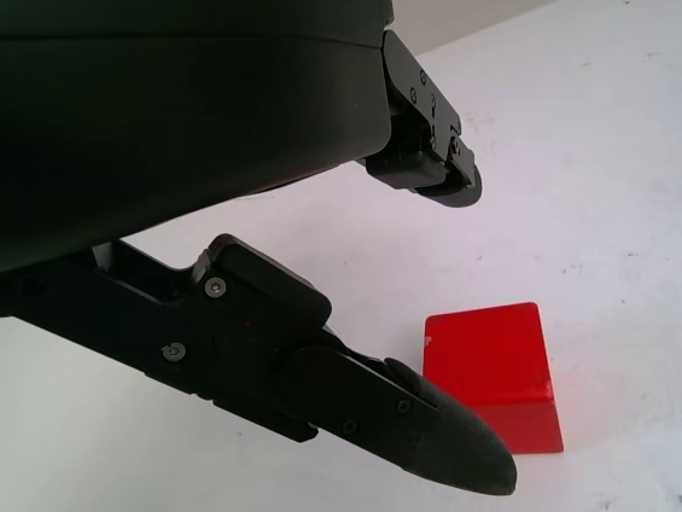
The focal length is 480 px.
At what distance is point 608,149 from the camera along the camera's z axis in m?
0.297

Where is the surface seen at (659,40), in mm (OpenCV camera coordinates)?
(242, -164, 351)

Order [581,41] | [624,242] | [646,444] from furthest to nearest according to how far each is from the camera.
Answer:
[581,41], [624,242], [646,444]

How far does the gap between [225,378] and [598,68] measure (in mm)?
390

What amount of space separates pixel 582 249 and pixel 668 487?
0.404 feet

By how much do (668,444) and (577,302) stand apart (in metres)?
0.075

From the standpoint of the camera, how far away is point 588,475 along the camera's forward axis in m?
0.181

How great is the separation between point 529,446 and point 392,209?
0.645ft

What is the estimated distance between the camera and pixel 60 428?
32.5 cm

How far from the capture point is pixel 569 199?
28.3 cm

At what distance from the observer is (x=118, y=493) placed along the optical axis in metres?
0.268

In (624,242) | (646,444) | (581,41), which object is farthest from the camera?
(581,41)

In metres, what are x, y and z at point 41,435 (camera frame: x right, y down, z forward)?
(-0.206, 0.123, 0.327)

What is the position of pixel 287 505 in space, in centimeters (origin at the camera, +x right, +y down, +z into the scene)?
(-2.5, 11.7, 22.3)

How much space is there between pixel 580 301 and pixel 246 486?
191 mm

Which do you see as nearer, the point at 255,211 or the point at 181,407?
the point at 181,407

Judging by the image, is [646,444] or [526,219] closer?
[646,444]

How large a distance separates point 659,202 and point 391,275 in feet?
0.511

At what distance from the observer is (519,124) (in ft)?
1.163

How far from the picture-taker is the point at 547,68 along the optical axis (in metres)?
0.390

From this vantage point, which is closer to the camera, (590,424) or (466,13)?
(590,424)

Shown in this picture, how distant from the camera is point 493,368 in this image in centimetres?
18.5

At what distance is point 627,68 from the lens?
0.344 metres
